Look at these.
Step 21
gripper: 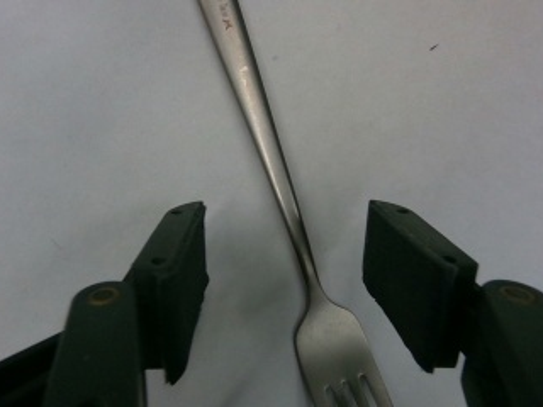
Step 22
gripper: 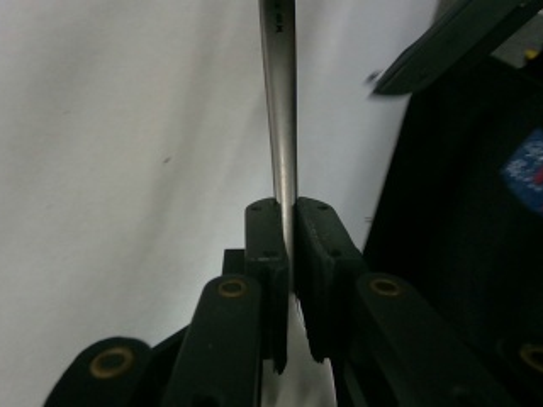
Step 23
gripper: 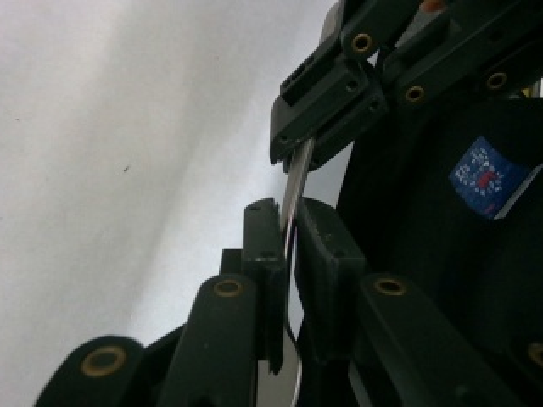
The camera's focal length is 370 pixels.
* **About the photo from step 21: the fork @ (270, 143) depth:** 12.3 cm
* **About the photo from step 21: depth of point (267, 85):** 12.3 cm
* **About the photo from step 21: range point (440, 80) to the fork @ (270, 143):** 6.4 cm
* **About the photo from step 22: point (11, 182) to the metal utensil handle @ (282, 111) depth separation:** 6.1 cm
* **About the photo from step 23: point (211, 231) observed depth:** 17.5 cm
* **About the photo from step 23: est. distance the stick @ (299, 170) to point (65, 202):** 10.7 cm
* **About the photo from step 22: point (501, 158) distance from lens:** 24.0 cm
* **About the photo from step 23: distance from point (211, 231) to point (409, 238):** 13.4 cm
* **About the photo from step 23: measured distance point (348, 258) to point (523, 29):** 7.7 cm
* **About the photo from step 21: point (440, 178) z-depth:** 12.9 cm
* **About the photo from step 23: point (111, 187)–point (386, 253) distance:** 16.9 cm
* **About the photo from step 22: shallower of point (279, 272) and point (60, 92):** point (279, 272)
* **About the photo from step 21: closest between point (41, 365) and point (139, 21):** point (41, 365)
